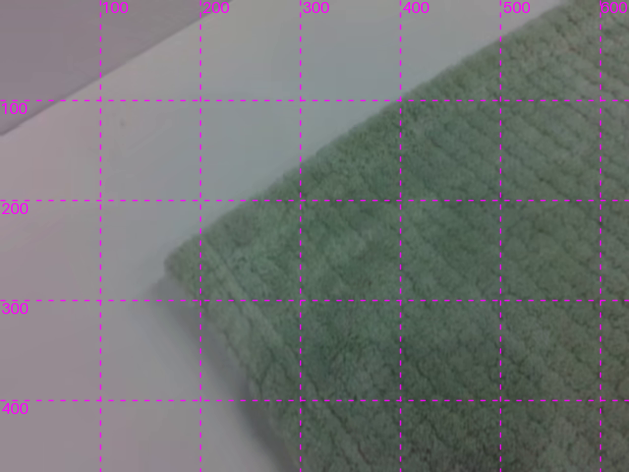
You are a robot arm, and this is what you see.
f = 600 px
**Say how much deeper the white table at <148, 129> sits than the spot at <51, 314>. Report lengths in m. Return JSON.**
{"estimate_m": 0.048}

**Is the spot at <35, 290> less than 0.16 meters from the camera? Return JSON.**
{"estimate": false}

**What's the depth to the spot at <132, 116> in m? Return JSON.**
{"estimate_m": 0.321}

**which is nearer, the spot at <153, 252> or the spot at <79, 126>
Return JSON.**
{"estimate": "spot at <153, 252>"}

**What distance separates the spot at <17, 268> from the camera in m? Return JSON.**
{"estimate_m": 0.282}

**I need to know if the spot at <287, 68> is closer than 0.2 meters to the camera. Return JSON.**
{"estimate": false}

